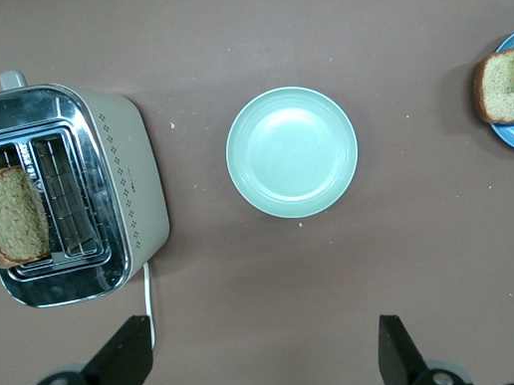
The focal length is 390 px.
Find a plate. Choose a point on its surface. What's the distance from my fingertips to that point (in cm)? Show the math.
Where the fingertips would meet: at (266, 323), depth ≈ 16.4 cm
Plate: at (291, 147), depth ≈ 59.9 cm
Ahead = object depth − fingertip depth = 59.9 − 16.4 = 43.5 cm
Right of the fingertips ≈ 1.1 cm
Down from the fingertips ≈ -10.8 cm
Distance = √(ahead² + right² + down²) = √(43.5² + 1.1² + (-10.8)²) = 44.8 cm
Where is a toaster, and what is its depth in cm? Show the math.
Location: (79, 142)
Opposite edges: (38, 84), (99, 297)
Apparent size = √((99 − 38)² + (297 − 84)²) = 222 px
Physical size ≈ 24.5 cm
Depth = focal length × physical size / apparent size = 390 × 24.5 / 222 = 43.0 cm
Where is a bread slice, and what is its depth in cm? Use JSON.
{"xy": [501, 102], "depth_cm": 56.5}
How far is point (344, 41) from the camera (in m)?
0.586
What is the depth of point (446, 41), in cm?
59.1
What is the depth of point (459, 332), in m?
0.659
